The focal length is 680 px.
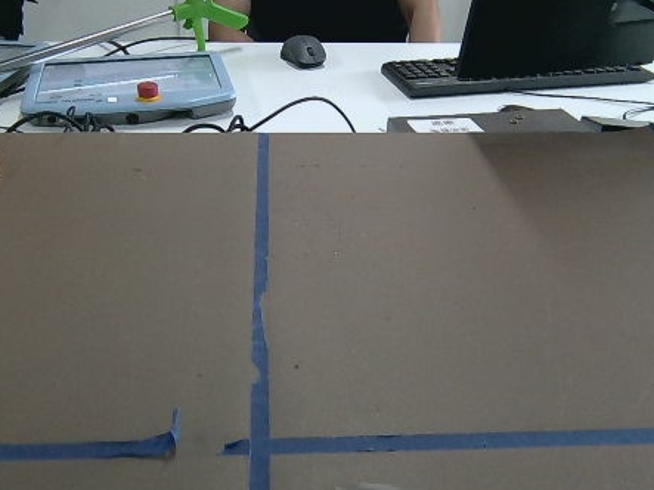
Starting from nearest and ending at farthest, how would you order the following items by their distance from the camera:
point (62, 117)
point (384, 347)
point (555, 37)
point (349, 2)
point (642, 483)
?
1. point (642, 483)
2. point (384, 347)
3. point (555, 37)
4. point (62, 117)
5. point (349, 2)

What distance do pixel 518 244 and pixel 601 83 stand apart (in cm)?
75.9

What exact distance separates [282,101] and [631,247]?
642 millimetres

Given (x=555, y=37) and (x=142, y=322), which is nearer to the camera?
(x=142, y=322)

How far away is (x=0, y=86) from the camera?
99.8 centimetres

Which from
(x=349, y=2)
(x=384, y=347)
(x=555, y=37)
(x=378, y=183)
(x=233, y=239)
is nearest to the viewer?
(x=384, y=347)

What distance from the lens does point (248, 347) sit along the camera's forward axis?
1.325 ft

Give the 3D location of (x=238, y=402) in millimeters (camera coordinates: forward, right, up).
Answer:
(366, -48, -85)

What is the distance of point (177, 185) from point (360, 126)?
44.9 cm

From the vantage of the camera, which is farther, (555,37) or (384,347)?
(555,37)

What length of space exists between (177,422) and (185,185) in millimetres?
269

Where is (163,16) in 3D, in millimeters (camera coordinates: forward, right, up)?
(1131, -275, 383)

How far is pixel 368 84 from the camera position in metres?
1.12

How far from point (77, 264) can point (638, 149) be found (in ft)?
1.74

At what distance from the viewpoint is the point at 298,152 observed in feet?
2.10

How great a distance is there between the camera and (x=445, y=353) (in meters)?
0.41

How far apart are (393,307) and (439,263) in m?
0.07

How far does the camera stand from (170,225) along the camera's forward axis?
51.8 cm

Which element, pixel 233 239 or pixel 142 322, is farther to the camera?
pixel 233 239

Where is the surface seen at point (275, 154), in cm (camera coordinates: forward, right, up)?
(63.5, -4.8, 8.5)

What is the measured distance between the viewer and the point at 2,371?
0.38 meters

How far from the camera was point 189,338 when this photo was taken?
0.41m

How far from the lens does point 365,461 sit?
33.7 centimetres
